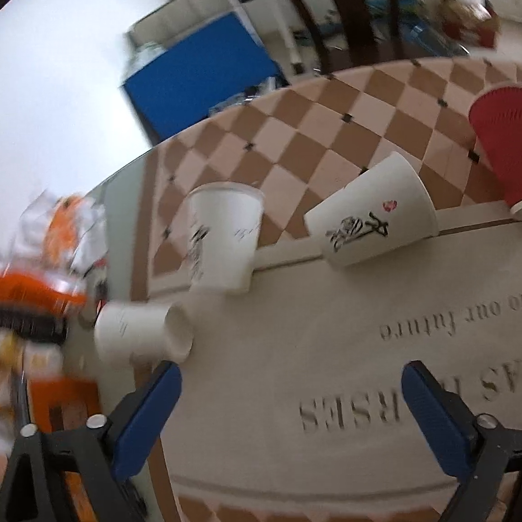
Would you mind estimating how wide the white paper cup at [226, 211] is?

About 6 cm, judging by the image.

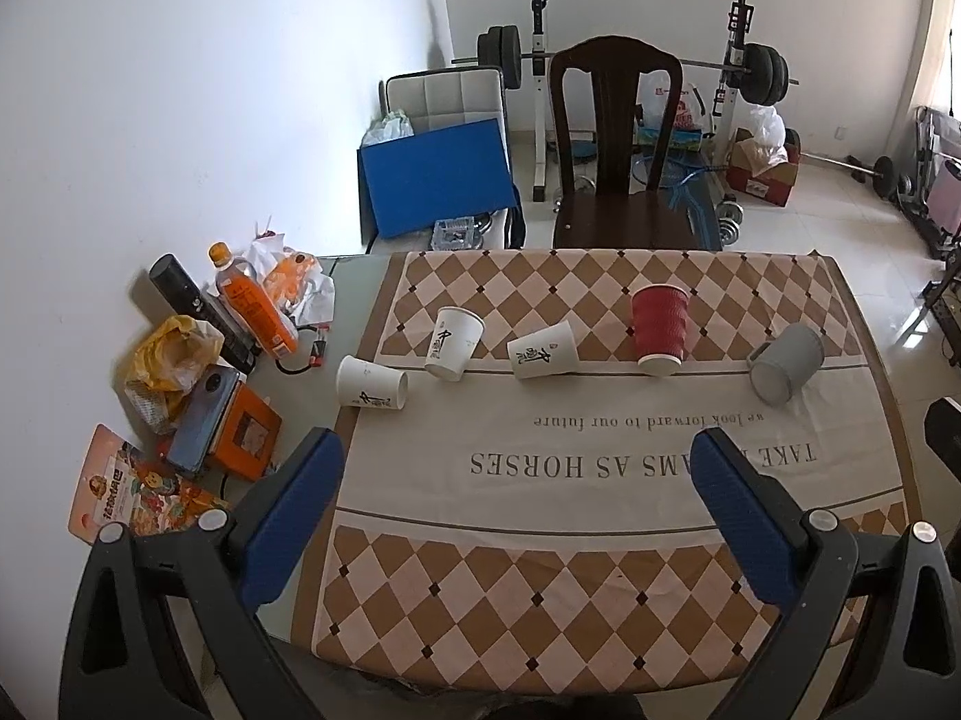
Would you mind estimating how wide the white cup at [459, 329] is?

About 6 cm, judging by the image.

